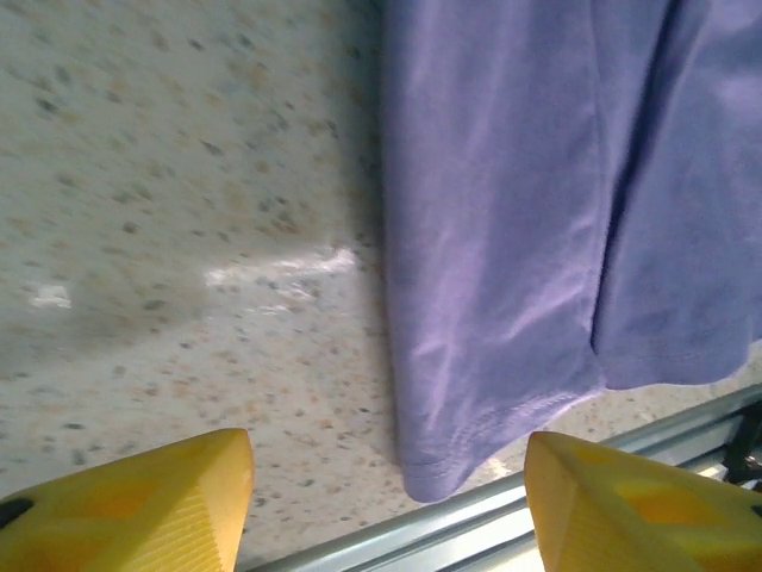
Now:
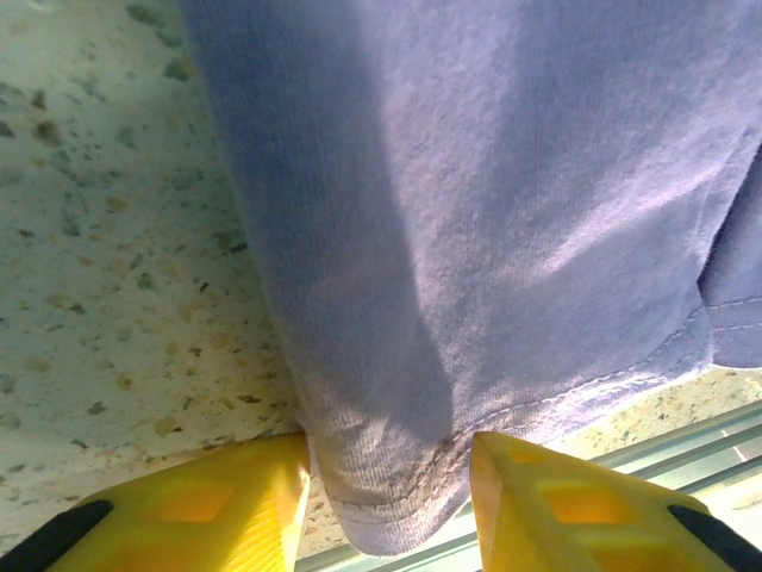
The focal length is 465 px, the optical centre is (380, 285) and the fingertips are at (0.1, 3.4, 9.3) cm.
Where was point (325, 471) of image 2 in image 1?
[404, 445]
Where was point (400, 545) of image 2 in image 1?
[441, 493]
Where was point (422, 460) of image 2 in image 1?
[451, 439]
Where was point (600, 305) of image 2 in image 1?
[536, 355]
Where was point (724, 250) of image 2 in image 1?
[600, 324]
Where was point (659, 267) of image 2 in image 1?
[564, 334]
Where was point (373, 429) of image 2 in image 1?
[430, 418]
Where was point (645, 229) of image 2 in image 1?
[554, 315]
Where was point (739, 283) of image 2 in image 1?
[610, 341]
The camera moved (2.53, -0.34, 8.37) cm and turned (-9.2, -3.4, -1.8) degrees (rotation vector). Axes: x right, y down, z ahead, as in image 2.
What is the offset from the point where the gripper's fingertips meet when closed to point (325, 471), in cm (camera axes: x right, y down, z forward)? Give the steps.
Same point in image 1: (404, 445)
Lens distortion: small
Corrected for the turn = (404, 445) rotated by (9.2, 3.4, 1.8) degrees = (427, 367)
Shift in y = 367 - 471 = -104 px
Pixels from centre = 367 - 285 = 82 px
Depth = (focal length · move down - pixels from centre · move ahead) / shift = (465 · (-0.34) - 82 · 8.37) / (-104) = (-158.1 - 686.34) / (-104) = -844.44 / (-104) = 8.1 cm
Right of the camera = (x - centre x) · depth / focal length = (325 - 380) · 8.1 / 465 = -1.0 cm
Down from the camera = (y - centre y) · depth / focal length = (471 - 285) · 8.1 / 465 = 3.2 cm
Offset = (right, down, depth) - fingertips = (-1.0, 3.2, 8.1) - (0.1, 3.4, 9.3) = (-1.1, -0.2, -1.2) cm
Is that point where the fingertips would close? yes
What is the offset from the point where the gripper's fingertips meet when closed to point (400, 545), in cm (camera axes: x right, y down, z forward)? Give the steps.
Same point in image 1: (441, 493)
Lens distortion: small
Corrected for the turn = (441, 493) rotated by (9.2, 3.4, 1.8) degrees = (460, 412)
Shift in y = 412 - 545 = -133 px
Pixels from centre = 412 - 285 = 127 px
Depth = (focal length · move down - pixels from centre · move ahead) / shift = (465 · (-0.34) - 127 · 8.37) / (-133) = (-158.1 - 1062.99) / (-133) = -1221.09 / (-133) = 9.2 cm
Right of the camera = (x - centre x) · depth / focal length = (400 - 380) · 9.2 / 465 = 0.4 cm
Down from the camera = (y - centre y) · depth / focal length = (545 - 285) · 9.2 / 465 = 5.1 cm
Offset = (right, down, depth) - fingertips = (0.4, 5.1, 9.2) - (0.1, 3.4, 9.3) = (0.3, 1.7, -0.1) cm
Is that point where the fingertips would close? maybe
